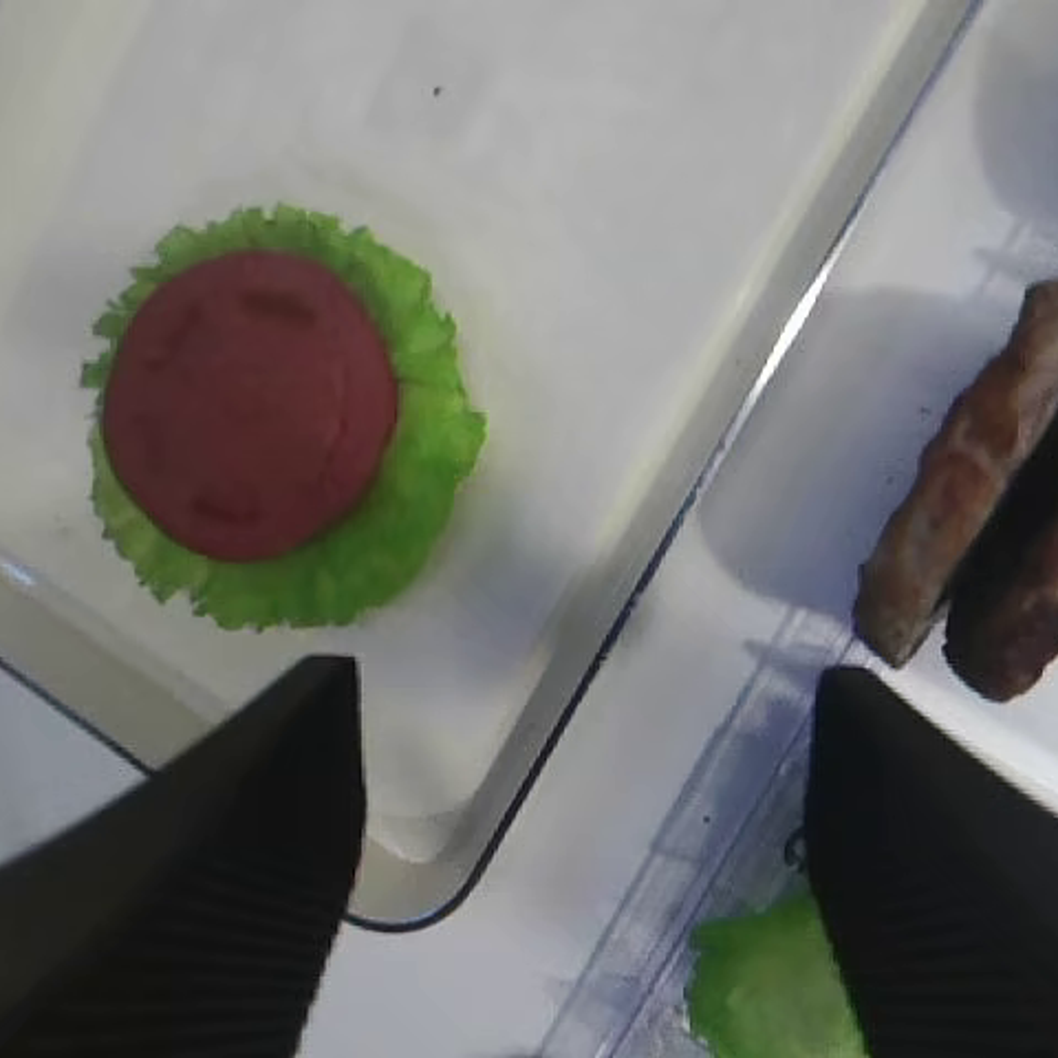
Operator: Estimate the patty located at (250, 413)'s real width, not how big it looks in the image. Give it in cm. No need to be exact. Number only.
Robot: 8
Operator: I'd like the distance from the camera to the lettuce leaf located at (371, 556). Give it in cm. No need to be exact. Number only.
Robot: 29
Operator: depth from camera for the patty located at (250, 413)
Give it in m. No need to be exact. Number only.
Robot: 0.29
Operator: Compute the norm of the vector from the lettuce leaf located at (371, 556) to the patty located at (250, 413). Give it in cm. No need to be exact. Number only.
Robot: 5
